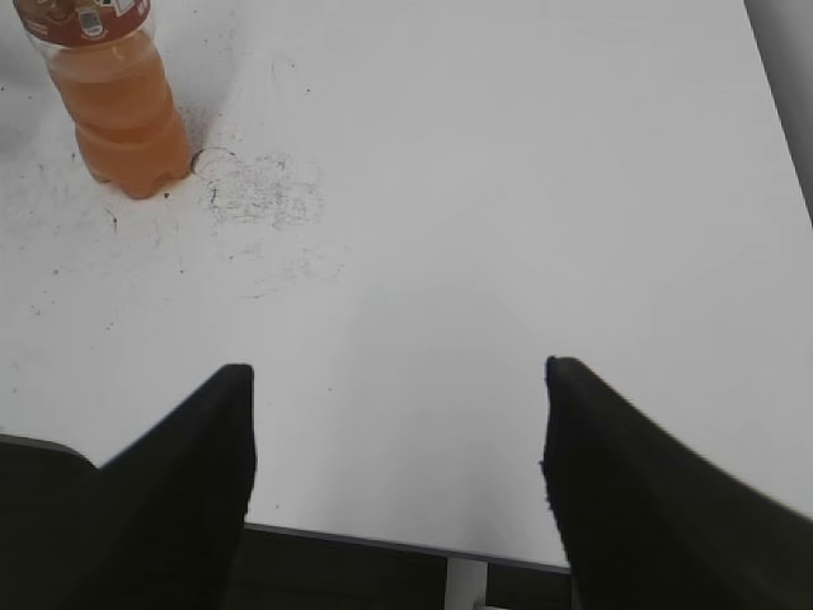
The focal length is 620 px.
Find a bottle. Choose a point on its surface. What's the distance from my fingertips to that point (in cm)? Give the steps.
Where the fingertips would meet: at (403, 413), depth: about 12.1 cm
Bottle: at (94, 43), depth: about 28.8 cm
Ahead = object depth - fingertip depth = 28.8 - 12.1 = 16.7 cm
Right of the fingertips: about -14.3 cm
Down from the fingertips: about -13.5 cm
Total distance = sqrt(ahead^2 + right^2 + down^2) = sqrt(16.7^2 + (-14.3)^2 + (-13.5)^2) = 25.8 cm
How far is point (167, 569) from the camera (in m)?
0.077
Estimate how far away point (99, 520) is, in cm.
7.1
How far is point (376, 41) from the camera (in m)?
0.481
